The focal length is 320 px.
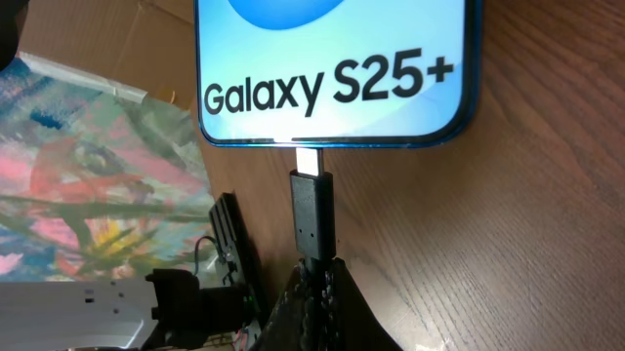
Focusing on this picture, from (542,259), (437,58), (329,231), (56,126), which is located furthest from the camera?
(56,126)

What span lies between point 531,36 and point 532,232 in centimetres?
17.3

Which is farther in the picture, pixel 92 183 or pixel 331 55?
pixel 92 183

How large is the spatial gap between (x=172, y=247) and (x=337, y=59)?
54.03 inches

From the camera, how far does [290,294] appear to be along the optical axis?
7.3 centimetres

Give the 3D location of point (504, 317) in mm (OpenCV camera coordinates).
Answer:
(160, 118, 258)

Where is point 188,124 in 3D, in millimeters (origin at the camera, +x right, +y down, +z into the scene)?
(-342, -141, 897)

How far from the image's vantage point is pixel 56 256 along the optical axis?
1.069 metres

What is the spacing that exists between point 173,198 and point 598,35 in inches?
43.82

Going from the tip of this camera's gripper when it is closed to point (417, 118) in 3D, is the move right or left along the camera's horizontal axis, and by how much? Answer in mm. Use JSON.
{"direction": "right", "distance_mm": 22}

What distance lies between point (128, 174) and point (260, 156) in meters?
0.601

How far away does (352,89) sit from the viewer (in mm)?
70

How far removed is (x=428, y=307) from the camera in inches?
11.93

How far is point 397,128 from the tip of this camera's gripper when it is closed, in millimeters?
56

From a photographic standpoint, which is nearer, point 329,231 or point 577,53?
point 329,231

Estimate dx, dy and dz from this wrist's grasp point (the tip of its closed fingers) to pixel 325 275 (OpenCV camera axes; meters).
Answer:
(0.005, -0.007, -0.008)

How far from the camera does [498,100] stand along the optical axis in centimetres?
29.1

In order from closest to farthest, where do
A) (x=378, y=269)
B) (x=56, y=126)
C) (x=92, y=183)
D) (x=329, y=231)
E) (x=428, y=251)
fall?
(x=329, y=231), (x=428, y=251), (x=378, y=269), (x=56, y=126), (x=92, y=183)

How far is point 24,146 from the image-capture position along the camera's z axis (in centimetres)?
76.8

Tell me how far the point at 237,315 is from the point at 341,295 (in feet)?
1.344

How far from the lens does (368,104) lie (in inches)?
2.69

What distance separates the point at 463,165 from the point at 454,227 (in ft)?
0.198

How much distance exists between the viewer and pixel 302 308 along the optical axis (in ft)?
0.231

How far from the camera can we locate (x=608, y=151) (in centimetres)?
23.0

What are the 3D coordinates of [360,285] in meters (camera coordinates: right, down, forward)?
(0.058, 0.127, 0.361)

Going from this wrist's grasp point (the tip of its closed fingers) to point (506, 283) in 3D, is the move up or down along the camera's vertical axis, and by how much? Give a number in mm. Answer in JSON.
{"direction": "down", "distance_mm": 56}

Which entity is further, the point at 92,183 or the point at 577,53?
the point at 92,183
